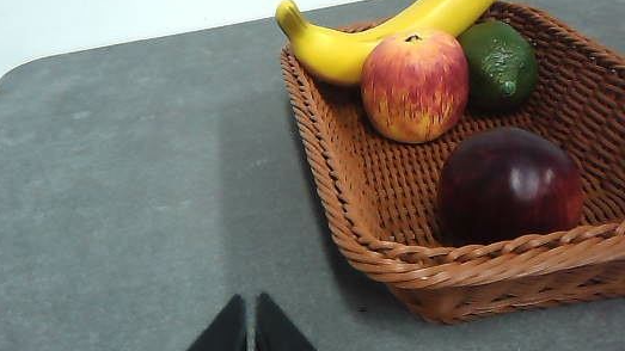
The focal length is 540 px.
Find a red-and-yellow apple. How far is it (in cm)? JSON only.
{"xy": [415, 85], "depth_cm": 34.0}
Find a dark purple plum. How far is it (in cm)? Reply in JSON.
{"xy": [509, 185], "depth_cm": 24.3}
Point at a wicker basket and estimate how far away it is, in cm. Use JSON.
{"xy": [482, 269], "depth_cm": 20.4}
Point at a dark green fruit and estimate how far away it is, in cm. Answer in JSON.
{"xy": [498, 63], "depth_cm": 36.0}
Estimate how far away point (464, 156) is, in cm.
26.7
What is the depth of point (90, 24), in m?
0.707
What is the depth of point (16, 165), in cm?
47.1
